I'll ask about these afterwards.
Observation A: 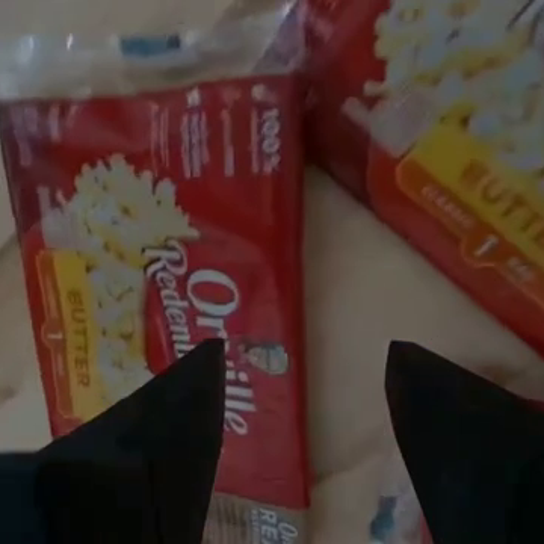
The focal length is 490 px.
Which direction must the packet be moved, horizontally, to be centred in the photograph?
Right
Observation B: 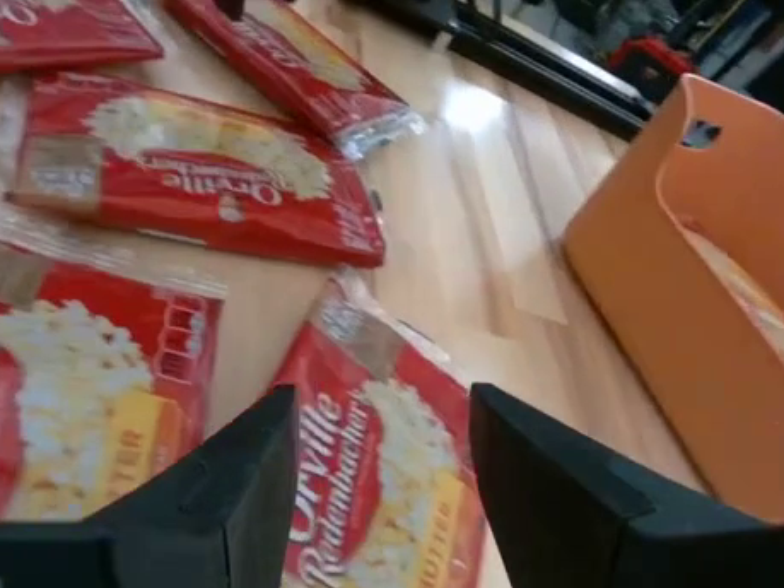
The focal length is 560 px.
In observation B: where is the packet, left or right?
Left
